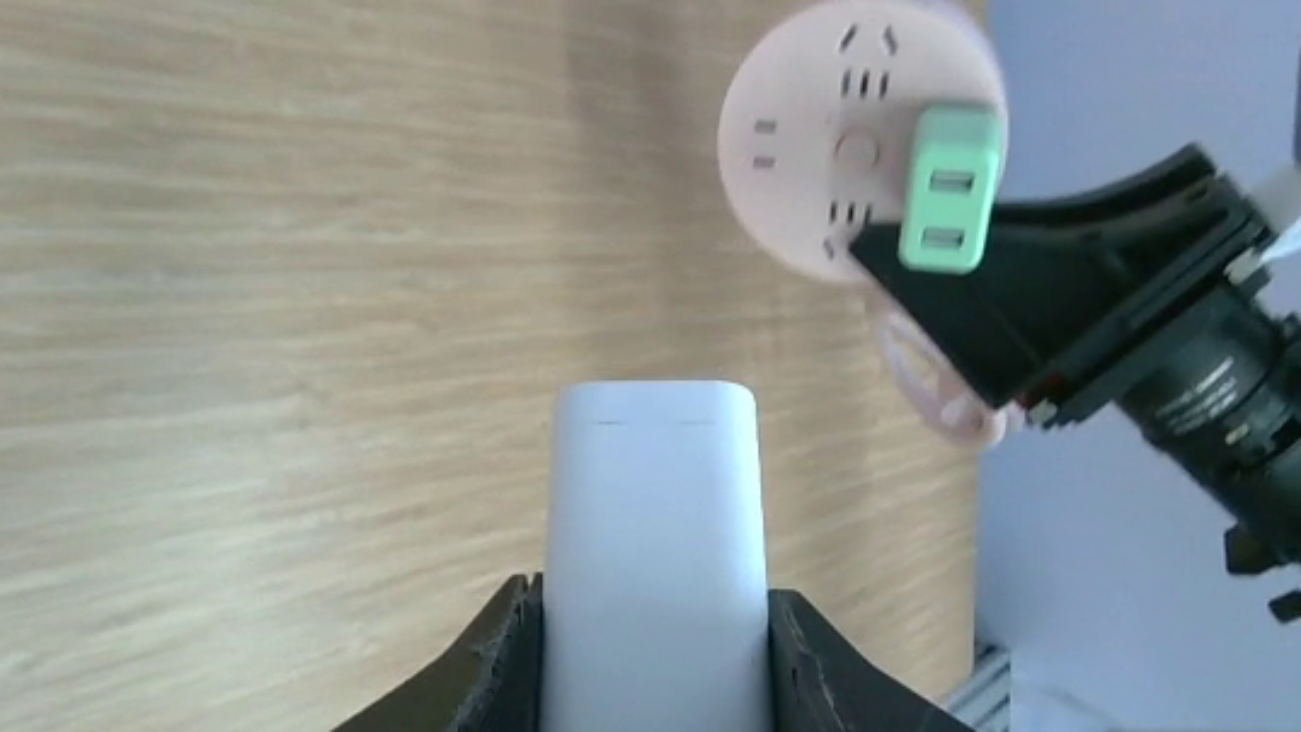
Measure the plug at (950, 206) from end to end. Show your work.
Actual span ≈ 5.4 cm
Edge pixels: (942, 272), (964, 104)
Span in the image = √((964 − 942)² + (272 − 104)²) = 169 px
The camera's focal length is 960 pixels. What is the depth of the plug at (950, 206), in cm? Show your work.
Depth = focal length × actual span ÷ span in the image = 960 × 5.4 ÷ 169 = 30.7 cm
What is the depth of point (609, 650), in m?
0.123
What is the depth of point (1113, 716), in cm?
75.4
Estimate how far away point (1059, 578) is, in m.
0.760
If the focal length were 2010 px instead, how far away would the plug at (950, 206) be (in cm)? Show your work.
Depth = focal length × actual span ÷ span in the image = 2010 × 5.4 ÷ 169 = 64.2 cm
